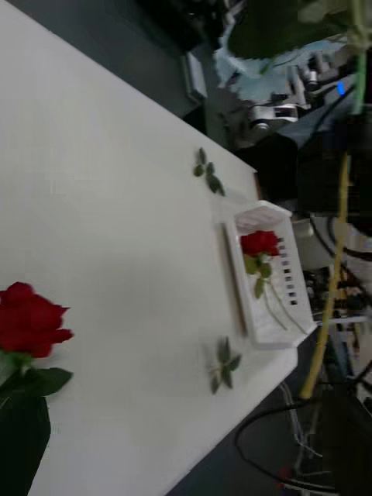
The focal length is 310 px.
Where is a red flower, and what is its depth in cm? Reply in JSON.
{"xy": [23, 319], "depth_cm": 28.7}
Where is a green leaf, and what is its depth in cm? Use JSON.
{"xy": [251, 266], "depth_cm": 82.3}
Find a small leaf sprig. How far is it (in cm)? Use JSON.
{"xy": [203, 166], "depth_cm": 80.1}
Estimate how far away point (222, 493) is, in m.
1.89
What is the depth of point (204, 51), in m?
3.13
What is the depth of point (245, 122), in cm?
219.4
